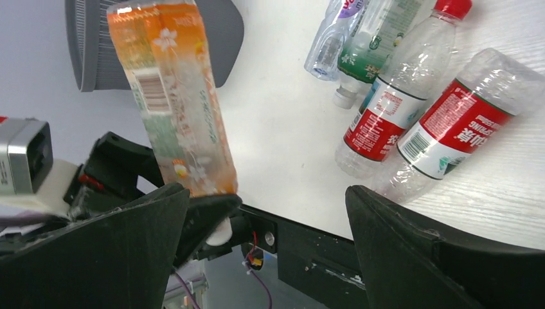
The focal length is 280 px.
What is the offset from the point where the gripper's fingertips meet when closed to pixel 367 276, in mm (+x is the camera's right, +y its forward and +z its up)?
(44, -33, -34)

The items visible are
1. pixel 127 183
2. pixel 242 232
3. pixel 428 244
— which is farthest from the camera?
pixel 242 232

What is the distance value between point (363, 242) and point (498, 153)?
0.26 meters

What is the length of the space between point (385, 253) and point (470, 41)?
30.9 cm

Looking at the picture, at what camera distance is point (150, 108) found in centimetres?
20.6

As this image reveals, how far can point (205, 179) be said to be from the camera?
228 millimetres

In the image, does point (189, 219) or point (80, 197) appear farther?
point (189, 219)

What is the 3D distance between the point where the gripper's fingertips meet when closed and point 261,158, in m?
0.45

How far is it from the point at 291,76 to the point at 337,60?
0.505ft

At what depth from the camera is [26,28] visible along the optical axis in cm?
59.4

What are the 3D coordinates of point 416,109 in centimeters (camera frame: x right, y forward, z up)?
(16.5, 31.2, 5.0)

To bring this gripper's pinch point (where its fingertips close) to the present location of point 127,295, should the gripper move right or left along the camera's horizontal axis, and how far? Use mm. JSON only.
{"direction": "left", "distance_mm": 44}

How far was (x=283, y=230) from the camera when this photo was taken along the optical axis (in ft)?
1.87

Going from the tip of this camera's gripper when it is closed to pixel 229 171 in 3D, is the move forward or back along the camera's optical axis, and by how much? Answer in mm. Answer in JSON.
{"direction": "forward", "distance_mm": 86}

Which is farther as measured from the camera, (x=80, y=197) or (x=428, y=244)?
(x=80, y=197)

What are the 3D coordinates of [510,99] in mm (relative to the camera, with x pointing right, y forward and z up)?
(210, 240, 47)

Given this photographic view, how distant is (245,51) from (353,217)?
21.62 inches

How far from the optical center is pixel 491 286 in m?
0.05

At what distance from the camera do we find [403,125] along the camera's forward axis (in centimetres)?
32.3

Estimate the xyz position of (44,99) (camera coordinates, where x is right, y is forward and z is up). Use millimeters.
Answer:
(-512, 622, 122)

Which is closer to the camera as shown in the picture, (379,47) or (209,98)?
(209,98)

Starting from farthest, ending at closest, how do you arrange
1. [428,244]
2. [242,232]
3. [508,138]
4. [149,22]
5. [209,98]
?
[242,232] > [508,138] > [209,98] > [149,22] > [428,244]

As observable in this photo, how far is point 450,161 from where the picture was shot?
281 mm

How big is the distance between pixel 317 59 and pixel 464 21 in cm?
17.7

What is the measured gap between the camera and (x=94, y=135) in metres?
0.69

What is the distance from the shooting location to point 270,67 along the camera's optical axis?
555 millimetres

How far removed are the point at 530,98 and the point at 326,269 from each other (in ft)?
1.24
